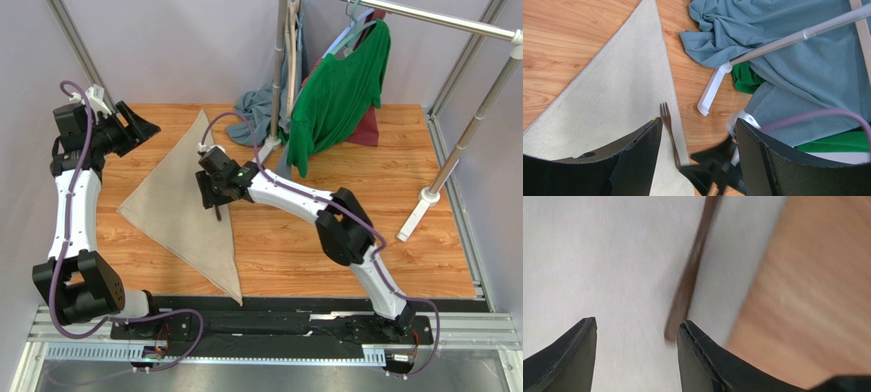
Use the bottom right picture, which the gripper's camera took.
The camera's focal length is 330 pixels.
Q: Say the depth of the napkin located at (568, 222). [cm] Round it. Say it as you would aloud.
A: twenty centimetres
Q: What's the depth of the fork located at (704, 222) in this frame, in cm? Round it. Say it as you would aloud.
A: nineteen centimetres
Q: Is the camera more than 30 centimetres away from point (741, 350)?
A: nope
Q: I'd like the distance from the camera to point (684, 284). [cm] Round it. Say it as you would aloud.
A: twenty-one centimetres
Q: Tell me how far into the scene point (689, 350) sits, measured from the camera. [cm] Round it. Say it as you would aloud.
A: eleven centimetres
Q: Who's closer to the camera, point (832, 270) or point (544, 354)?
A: point (544, 354)
